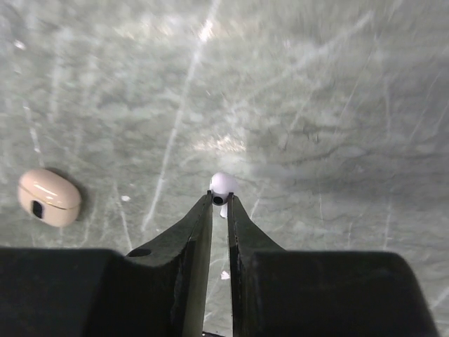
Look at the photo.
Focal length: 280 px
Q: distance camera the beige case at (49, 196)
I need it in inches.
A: Around 8.9in.
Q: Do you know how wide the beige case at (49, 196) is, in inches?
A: 2.1in or so.
